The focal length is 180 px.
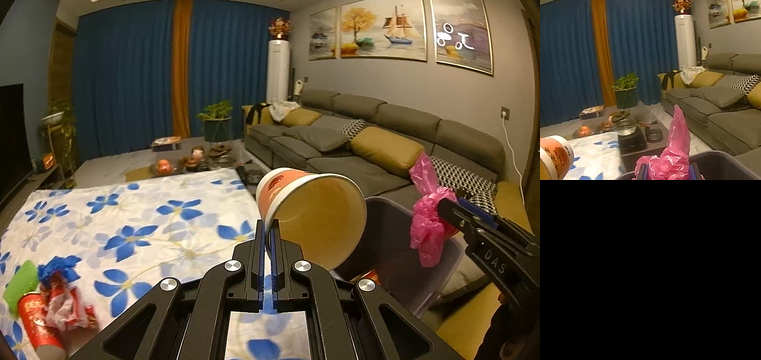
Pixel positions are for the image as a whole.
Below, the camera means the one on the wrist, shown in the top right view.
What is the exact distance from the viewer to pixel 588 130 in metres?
1.203

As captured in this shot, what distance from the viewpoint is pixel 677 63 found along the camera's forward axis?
3.532 meters

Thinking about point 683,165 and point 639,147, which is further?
point 639,147

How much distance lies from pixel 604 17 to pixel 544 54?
1.296m

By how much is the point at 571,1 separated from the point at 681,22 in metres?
2.160

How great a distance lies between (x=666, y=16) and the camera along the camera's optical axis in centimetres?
334.0

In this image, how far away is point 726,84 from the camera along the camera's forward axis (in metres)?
1.909

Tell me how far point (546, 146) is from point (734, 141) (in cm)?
119.0

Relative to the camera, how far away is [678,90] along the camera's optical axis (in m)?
2.504

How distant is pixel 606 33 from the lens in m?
3.130

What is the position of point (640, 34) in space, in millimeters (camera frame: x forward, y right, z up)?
(3278, -215, 1086)

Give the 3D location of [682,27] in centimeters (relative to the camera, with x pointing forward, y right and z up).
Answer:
(312.2, 56.4, 118.5)

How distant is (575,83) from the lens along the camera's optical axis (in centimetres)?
309.5

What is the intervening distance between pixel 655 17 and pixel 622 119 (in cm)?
285.0

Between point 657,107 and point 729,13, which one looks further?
point 657,107

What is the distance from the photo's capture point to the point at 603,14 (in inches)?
120.33
